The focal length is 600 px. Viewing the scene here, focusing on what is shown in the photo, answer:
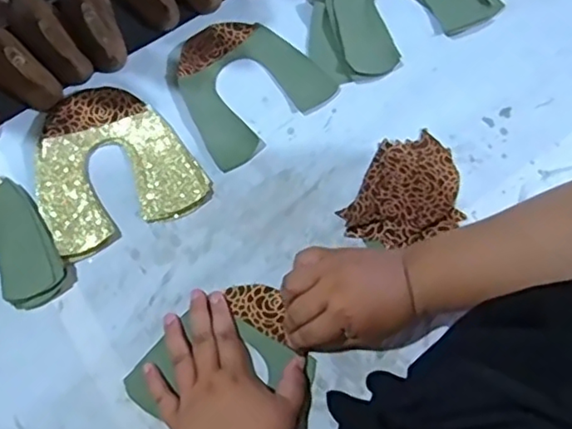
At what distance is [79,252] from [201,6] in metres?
0.298

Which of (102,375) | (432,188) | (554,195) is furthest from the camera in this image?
(432,188)

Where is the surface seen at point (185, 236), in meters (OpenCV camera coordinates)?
(-0.102, 0.022, 0.599)

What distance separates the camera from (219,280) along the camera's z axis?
590 mm

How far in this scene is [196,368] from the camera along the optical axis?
541 millimetres

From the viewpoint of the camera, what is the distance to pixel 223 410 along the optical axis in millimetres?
509

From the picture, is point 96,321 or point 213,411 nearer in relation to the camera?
point 213,411

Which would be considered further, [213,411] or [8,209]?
[8,209]

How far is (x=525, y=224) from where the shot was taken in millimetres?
473

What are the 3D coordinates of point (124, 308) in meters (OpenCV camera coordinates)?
(-0.157, 0.091, 0.576)

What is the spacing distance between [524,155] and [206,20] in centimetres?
37.2

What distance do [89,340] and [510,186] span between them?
443mm

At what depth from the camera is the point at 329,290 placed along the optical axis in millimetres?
515

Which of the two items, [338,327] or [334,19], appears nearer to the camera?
[338,327]

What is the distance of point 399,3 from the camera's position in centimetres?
67.5

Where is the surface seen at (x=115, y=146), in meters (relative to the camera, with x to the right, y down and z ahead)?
(-0.180, -0.071, 0.608)

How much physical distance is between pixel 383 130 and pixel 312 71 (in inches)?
3.97

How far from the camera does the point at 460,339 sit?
37.8 centimetres

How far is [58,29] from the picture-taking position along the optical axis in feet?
1.996

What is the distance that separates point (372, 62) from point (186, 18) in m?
0.217

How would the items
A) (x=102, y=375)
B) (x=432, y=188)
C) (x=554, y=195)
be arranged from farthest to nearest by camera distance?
(x=432, y=188)
(x=102, y=375)
(x=554, y=195)

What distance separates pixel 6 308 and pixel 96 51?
0.906ft

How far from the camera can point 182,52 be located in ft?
2.104
